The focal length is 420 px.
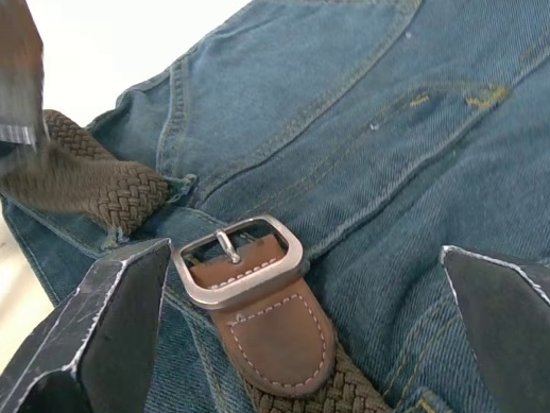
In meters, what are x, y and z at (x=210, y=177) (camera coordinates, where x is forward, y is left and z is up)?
(0.209, 0.032, 0.014)

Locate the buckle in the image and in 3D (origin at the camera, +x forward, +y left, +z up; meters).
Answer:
(241, 261), at (0.152, 0.012, -0.020)

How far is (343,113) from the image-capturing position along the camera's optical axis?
21.3 centimetres

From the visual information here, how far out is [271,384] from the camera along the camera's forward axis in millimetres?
119

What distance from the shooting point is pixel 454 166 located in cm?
16.6

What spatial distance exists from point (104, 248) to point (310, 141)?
10.9 centimetres

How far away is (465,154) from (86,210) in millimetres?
169

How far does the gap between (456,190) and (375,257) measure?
43 millimetres

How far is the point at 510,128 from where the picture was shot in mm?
170

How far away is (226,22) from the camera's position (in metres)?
0.33

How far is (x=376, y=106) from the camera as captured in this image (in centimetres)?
20.7

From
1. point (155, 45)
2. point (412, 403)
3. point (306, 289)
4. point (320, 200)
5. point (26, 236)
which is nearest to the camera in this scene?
point (412, 403)

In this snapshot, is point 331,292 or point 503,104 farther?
point 503,104

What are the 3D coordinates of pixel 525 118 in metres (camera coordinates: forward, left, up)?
(0.172, -0.106, 0.037)

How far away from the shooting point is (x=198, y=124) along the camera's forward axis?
0.25 meters

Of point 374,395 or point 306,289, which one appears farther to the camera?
point 306,289

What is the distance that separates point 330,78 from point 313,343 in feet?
0.53

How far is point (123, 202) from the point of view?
188 mm
